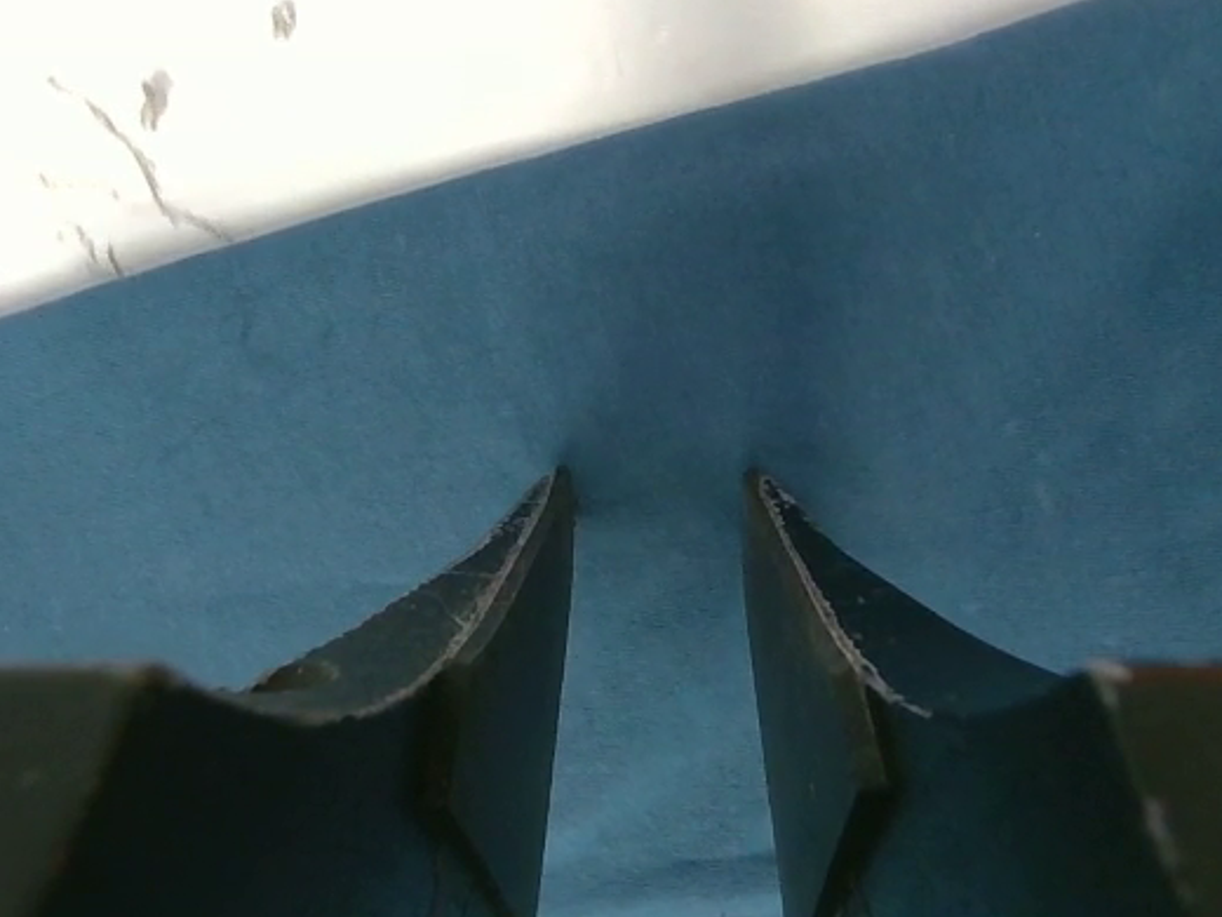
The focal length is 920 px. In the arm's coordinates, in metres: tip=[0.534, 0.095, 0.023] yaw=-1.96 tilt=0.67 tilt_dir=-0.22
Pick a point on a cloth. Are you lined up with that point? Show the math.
Cloth: pixel (1051, 295)
Spot straight below the gripper: (659, 489)
Gap right in the image ~ 0.059 m
Gap up in the image ~ 0.034 m
Image right, in the arm's axes = (cos(yaw), sin(yaw)) = (cos(-1.96), sin(-1.96)) = (-0.379, -0.925)
Image up, in the arm's axes = (-sin(yaw), cos(yaw)) = (0.925, -0.379)
Move = gap right * image right + gap up * image up = 0.059 * (-0.379, -0.925) + 0.034 * (0.925, -0.379) = (0.009, -0.067) m
Target = tip + move = (0.534, 0.095) + (0.009, -0.067) = (0.543, 0.028) m
Distance to move = sqrt(0.009**2 + (-0.067)**2) = 0.068 m
Lined up (within 0.02 m)? 0.068 >= 0.02, so no
